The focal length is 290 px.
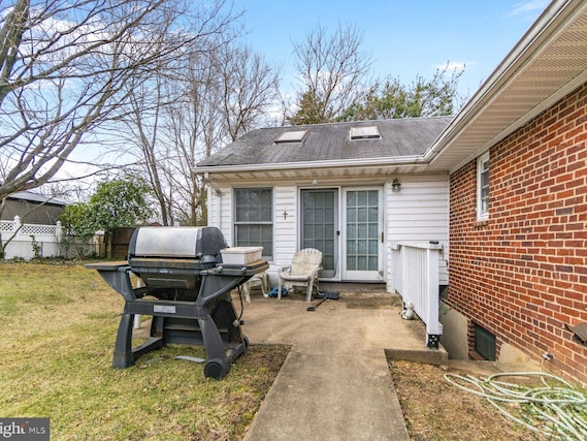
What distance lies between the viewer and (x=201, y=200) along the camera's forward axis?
43.1 feet

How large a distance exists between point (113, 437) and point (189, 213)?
12.5 m

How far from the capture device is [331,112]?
13.7 metres

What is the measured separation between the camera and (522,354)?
2.71 m

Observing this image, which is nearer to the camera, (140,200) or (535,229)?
(535,229)

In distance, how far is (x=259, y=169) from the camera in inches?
202

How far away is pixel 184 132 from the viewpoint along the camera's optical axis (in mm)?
13193

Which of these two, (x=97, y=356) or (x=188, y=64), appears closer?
(x=97, y=356)

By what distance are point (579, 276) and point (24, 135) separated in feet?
25.3

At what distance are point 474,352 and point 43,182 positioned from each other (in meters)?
9.46

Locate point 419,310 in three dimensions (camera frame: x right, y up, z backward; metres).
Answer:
(1.46, -1.03, -3.27)

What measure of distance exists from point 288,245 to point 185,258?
333 cm

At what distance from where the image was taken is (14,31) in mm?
4673

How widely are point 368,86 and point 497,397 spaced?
13.6 meters

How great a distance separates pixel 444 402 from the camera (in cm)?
194

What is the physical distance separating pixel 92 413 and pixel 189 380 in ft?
2.05

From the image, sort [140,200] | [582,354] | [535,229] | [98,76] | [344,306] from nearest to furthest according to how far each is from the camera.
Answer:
[582,354]
[535,229]
[344,306]
[98,76]
[140,200]

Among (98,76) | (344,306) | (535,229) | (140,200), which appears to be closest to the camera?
(535,229)

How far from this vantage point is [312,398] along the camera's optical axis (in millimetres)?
1990

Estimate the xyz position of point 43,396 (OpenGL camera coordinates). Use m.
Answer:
(-1.77, -1.25, -2.17)

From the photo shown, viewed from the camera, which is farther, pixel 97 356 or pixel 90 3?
pixel 90 3

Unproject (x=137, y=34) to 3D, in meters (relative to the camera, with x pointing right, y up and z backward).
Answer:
(-2.71, 3.26, -5.24)

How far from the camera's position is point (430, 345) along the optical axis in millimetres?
2672
